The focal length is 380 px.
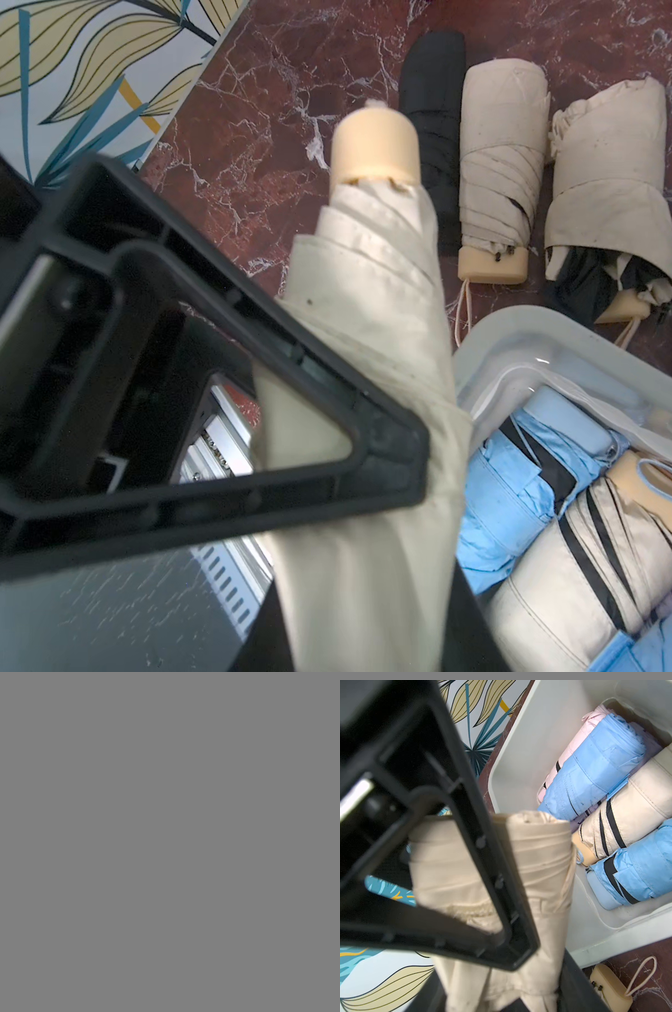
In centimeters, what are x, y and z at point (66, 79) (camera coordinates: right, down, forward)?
(-33.8, -30.3, 49.9)

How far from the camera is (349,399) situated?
0.07m

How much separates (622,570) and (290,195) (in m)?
0.41

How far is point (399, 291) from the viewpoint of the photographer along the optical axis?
0.260 feet

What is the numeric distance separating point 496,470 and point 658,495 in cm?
9.4

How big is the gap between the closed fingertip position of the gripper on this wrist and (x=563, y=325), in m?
0.13

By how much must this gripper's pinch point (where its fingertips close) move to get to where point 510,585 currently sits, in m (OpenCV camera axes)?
(0.113, 0.110, 0.157)

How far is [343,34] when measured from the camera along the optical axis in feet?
1.37

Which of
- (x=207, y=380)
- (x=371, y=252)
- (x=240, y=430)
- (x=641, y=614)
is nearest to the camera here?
(x=371, y=252)

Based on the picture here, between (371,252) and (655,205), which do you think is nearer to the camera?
(371,252)

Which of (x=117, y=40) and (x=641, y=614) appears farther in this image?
(x=117, y=40)

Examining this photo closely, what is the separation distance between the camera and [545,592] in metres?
0.23

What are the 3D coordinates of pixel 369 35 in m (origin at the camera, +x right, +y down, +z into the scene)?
(0.037, -0.303, 0.402)

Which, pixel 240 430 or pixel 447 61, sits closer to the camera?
pixel 447 61

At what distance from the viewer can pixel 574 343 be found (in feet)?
0.52

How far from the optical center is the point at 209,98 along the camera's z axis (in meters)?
0.50

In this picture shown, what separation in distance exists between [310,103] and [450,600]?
462 millimetres

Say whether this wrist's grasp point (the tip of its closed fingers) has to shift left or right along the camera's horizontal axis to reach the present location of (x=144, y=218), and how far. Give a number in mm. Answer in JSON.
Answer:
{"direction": "left", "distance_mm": 40}

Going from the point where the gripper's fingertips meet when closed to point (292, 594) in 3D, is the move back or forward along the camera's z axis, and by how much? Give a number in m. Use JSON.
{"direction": "back", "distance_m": 0.033}

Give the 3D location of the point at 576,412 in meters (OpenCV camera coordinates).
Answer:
(0.163, 0.049, 0.245)

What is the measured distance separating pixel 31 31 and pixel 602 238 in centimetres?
62.2

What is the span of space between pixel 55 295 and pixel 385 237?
59 mm

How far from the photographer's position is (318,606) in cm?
6.3

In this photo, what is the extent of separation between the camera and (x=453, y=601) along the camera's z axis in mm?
68

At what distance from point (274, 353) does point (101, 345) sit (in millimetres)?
27

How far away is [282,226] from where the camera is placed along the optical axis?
0.42 meters

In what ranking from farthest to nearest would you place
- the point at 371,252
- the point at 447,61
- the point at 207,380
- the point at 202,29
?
the point at 202,29 > the point at 447,61 > the point at 207,380 > the point at 371,252
